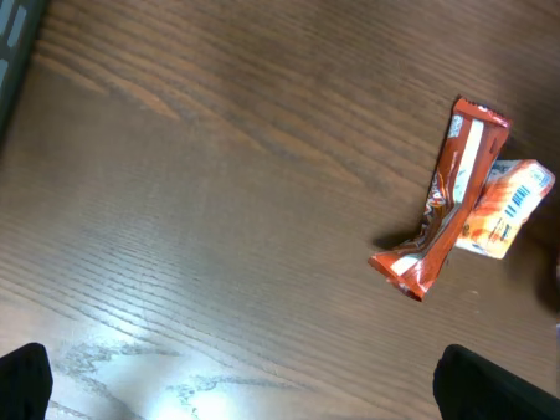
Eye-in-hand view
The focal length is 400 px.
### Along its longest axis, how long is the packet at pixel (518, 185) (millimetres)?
Roughly 77 mm at its longest.

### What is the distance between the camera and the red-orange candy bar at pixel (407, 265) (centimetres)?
I'd estimate 31.3 cm.

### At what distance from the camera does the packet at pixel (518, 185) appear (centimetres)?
Estimated at 29.6 cm.

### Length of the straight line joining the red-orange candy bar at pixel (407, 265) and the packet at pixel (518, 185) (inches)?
~3.9 in

